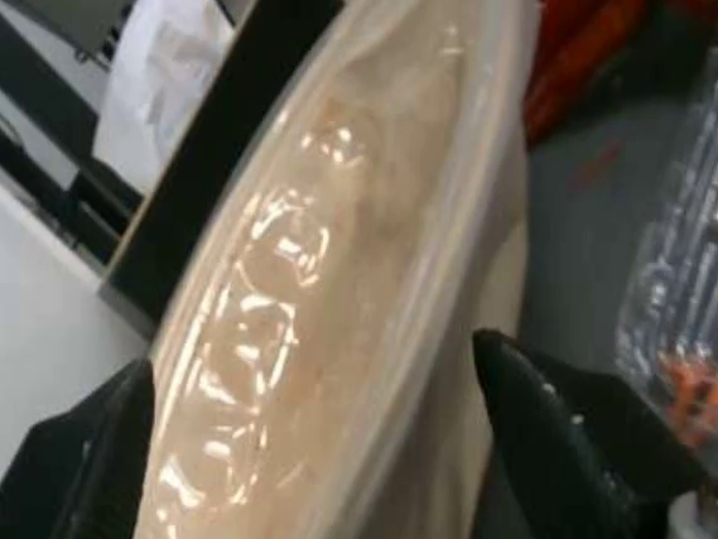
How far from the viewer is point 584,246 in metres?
0.19

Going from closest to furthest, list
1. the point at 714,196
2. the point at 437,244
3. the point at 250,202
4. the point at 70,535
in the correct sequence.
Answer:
the point at 70,535, the point at 437,244, the point at 714,196, the point at 250,202

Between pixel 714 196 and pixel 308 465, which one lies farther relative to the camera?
pixel 308 465

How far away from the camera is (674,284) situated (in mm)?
154

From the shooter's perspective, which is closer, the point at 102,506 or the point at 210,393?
the point at 102,506

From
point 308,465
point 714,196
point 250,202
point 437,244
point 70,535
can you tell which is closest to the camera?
point 70,535

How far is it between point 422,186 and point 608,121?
0.193 feet

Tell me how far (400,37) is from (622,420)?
137 mm

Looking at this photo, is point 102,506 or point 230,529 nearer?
point 102,506

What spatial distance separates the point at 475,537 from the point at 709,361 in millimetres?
64

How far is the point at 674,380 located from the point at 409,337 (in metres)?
0.07

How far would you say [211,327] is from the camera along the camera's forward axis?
0.21 m

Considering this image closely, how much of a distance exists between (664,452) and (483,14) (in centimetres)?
9.4

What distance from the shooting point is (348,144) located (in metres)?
0.22

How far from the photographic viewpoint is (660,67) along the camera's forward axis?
202mm

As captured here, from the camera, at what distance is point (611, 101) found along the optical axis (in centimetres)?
21.2

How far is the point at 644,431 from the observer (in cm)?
10.2

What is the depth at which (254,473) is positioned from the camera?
7.38 inches

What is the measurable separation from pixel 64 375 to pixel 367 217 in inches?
11.62

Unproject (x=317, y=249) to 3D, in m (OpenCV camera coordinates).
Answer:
(-0.016, -0.005, 0.221)

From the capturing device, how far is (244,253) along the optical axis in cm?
22.2

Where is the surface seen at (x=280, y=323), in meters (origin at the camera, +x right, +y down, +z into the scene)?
(-0.028, 0.014, 0.213)

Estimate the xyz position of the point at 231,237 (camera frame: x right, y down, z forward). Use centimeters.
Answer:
(-4.8, -0.9, 22.5)
